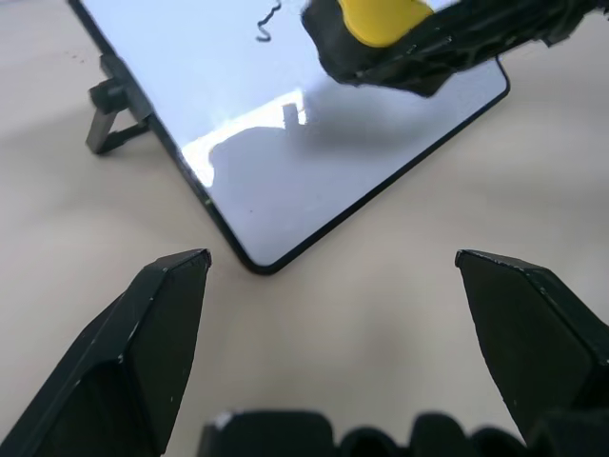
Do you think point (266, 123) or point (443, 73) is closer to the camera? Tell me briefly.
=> It's point (443, 73).
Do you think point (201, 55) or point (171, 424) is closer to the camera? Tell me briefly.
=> It's point (171, 424).
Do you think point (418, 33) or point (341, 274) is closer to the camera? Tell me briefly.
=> It's point (418, 33).
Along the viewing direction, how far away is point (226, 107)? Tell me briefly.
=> Close to 19.4 cm.
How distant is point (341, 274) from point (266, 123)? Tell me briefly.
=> Somewhere around 9.0 cm.
